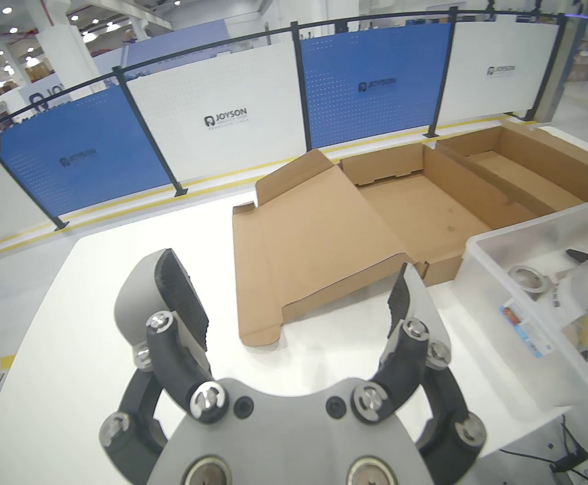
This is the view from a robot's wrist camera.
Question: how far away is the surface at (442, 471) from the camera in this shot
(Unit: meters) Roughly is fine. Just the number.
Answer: 0.05

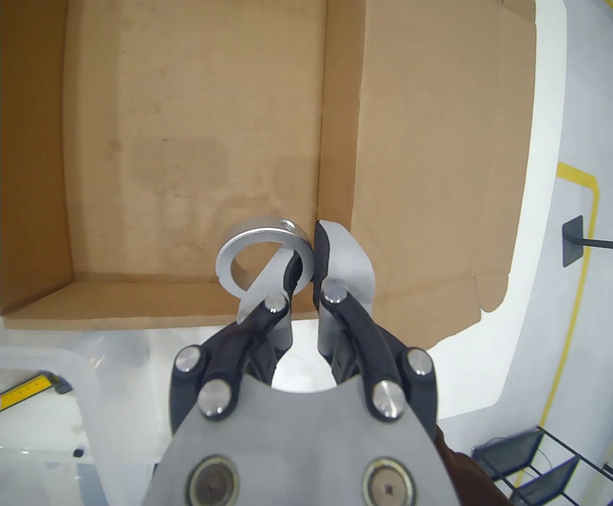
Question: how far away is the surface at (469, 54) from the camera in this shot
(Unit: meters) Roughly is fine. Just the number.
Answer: 0.19

